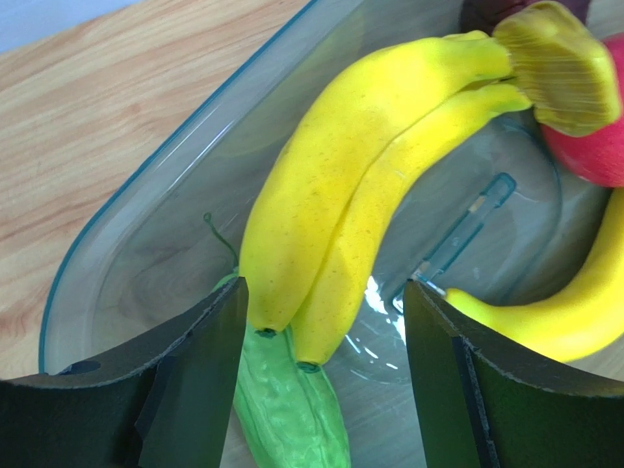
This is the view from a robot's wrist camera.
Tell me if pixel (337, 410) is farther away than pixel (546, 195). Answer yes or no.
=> No.
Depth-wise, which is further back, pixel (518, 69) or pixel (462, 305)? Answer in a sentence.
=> It's pixel (462, 305).
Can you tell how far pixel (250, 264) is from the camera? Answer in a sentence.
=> I'd say 16 centimetres.
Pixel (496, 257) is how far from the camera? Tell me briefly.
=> Close to 25 centimetres.
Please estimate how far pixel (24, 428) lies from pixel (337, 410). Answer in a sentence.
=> I get 17 centimetres.
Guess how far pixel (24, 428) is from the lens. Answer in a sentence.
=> Its depth is about 5 centimetres.
